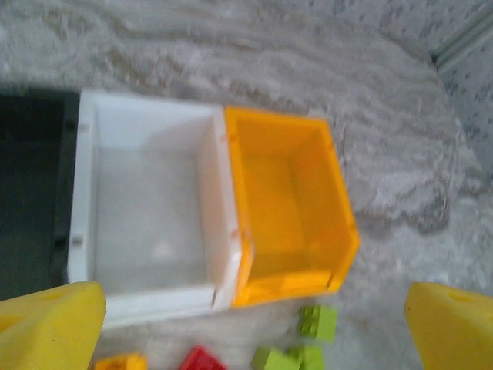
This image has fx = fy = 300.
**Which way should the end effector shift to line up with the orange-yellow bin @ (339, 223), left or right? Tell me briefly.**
My answer: right.

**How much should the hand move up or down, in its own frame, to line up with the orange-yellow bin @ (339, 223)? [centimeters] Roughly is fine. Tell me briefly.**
It's 9 cm down.

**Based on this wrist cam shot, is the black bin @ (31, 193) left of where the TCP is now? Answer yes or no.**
yes

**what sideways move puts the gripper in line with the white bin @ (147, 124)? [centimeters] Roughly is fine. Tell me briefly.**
From here, 10 cm to the left.

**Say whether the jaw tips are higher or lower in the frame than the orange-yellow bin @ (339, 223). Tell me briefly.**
In the frame, the jaw tips appear lower than the orange-yellow bin @ (339, 223).

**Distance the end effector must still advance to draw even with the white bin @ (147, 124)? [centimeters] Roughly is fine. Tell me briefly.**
Still 21 cm.

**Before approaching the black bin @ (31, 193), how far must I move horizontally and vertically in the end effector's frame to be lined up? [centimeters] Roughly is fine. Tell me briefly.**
It's 20 cm to the left and 5 cm down.

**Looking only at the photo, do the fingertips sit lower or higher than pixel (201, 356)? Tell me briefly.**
In the photo, the fingertips appear higher than pixel (201, 356).

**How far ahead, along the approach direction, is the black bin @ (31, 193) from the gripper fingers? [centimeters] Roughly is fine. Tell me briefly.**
Estimated 17 cm.

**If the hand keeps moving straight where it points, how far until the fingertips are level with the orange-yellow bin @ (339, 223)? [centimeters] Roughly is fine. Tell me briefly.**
19 cm in the pointing direction.

